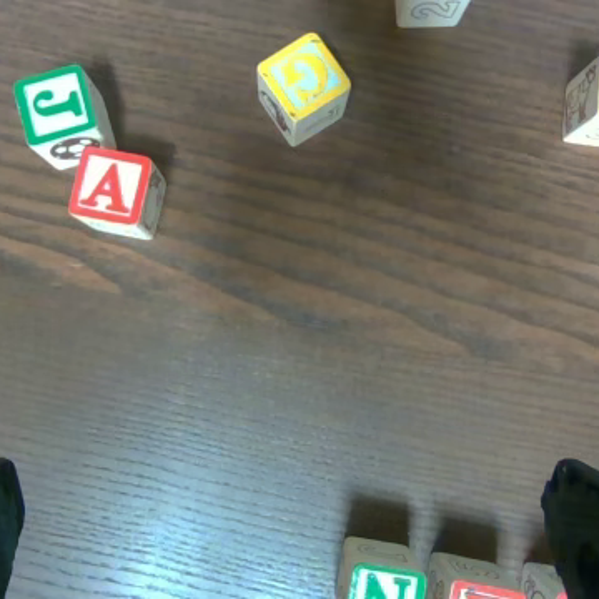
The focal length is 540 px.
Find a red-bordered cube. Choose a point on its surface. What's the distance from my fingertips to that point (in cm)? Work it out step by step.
Where the fingertips would meet: at (273, 491), depth ≈ 9.5 cm
Red-bordered cube: at (120, 185), depth ≈ 22.3 cm
Forward = object depth - fingertip depth = 22.3 - 9.5 = 12.8 cm
Right of the fingertips ≈ -6.4 cm
Down from the fingertips ≈ -8.1 cm
Straight-line distance = √(forward² + right² + down²) = √(12.8² + (-6.4)² + (-8.1)²) = 16.4 cm
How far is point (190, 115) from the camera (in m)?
0.257
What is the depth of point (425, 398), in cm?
24.6
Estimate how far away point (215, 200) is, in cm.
25.3
